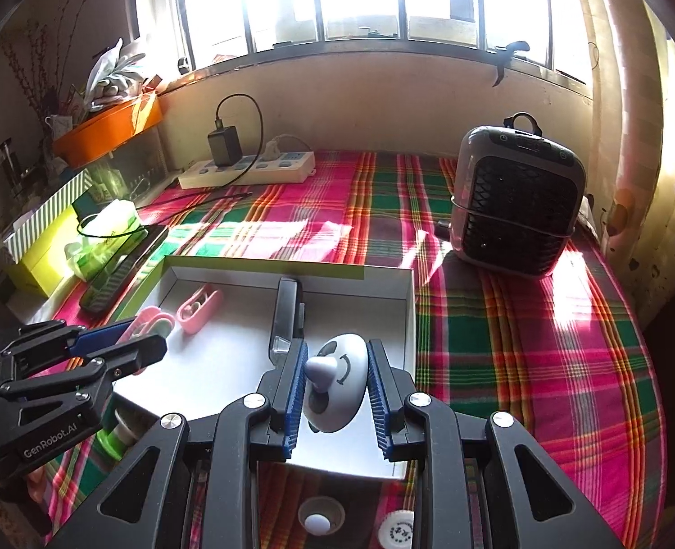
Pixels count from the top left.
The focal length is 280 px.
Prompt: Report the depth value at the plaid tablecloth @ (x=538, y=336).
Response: Approximately 18.7 centimeters

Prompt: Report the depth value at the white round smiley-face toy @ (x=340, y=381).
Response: Approximately 9.9 centimeters

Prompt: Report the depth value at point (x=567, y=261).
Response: Approximately 24.5 centimeters

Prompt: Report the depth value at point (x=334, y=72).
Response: Approximately 38.7 centimeters

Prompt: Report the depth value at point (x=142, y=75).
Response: Approximately 32.4 centimeters

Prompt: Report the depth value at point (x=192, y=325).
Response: Approximately 21.0 centimeters

